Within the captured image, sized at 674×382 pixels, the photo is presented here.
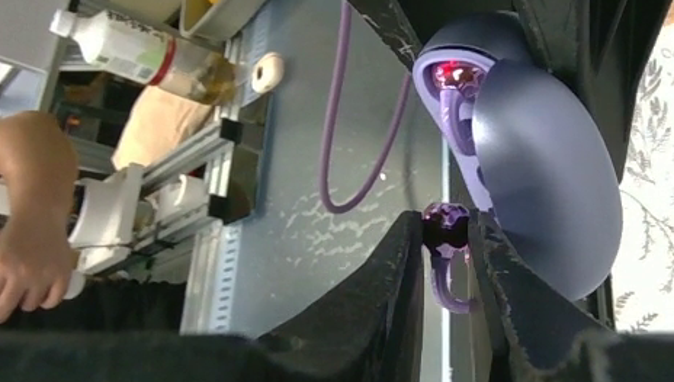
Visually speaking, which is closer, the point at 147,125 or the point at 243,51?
the point at 243,51

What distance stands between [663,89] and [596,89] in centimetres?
28.6

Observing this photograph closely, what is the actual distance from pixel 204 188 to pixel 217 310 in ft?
0.628

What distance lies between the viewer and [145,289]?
39.33 inches

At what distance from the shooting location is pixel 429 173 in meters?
0.537

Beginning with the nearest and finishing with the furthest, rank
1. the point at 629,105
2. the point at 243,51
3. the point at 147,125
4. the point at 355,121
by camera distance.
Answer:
the point at 629,105 < the point at 355,121 < the point at 243,51 < the point at 147,125

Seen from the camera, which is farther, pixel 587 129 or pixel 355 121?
pixel 355 121

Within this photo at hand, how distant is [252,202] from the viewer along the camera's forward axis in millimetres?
769

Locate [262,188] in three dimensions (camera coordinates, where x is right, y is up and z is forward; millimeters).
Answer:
(-84, 5, 770)

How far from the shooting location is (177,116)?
1.449 metres

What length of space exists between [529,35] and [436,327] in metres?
0.388

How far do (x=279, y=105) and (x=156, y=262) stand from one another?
0.342 m

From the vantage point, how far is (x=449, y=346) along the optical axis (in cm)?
47.0

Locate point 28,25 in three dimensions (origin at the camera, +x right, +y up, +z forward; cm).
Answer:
(-99.9, 55.1, 223.2)

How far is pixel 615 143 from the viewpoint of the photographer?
150 millimetres

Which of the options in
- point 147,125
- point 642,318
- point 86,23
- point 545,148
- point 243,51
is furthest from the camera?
point 147,125

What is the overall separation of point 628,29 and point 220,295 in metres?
0.691

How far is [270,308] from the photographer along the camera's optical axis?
27.05 inches

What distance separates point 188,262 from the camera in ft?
2.947

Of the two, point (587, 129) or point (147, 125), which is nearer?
point (587, 129)

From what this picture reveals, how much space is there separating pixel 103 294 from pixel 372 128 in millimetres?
588

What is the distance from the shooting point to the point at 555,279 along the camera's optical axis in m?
0.131

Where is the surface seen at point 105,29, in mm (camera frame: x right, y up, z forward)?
(-282, 202, 826)
